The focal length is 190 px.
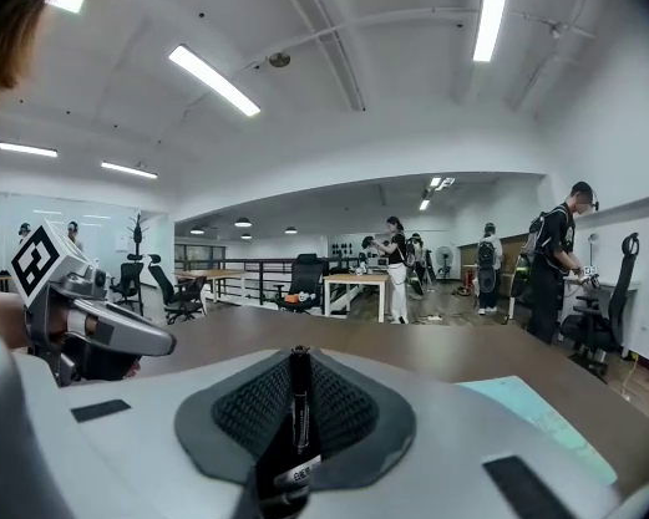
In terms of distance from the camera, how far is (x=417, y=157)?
93.57 inches

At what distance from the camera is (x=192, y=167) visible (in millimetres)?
4077

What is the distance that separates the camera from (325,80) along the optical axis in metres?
2.04

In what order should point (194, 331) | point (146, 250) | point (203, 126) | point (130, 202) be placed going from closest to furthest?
1. point (194, 331)
2. point (203, 126)
3. point (130, 202)
4. point (146, 250)

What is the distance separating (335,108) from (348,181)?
1.35 m

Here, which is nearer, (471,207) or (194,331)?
(194,331)

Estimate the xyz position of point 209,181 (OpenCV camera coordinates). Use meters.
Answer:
(-2.748, -1.918, 3.852)

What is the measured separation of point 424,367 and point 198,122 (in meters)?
4.28

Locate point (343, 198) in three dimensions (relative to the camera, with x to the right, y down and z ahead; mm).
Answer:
(558, -1757, 5300)

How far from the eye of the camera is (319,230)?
5.52 meters

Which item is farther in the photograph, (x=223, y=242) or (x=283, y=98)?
(x=223, y=242)

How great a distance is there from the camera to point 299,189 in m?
3.02

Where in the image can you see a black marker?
[298,423]

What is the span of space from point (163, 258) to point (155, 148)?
2.92 m

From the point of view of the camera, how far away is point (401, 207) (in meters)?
5.69

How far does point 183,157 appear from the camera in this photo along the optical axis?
3498 mm

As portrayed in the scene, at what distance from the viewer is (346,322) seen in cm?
69.7

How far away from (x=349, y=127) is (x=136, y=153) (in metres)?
4.83
